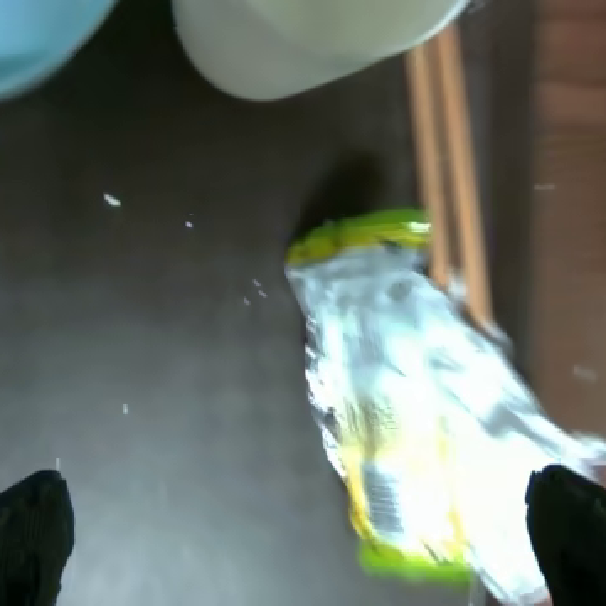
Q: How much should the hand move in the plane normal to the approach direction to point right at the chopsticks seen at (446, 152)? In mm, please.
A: 61 mm to the right and 31 mm up
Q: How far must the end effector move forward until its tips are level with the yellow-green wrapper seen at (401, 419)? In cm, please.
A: 8.3 cm
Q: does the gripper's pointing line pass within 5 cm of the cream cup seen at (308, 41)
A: no
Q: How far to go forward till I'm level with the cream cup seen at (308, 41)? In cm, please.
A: 6.0 cm
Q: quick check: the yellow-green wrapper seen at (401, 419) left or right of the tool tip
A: right
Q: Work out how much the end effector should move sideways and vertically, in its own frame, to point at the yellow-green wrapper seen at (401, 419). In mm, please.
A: 38 mm to the right and 48 mm down
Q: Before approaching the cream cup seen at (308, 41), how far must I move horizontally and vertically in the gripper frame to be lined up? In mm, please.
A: 4 mm to the right and 71 mm up
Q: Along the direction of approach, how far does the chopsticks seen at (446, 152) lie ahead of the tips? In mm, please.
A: 149 mm
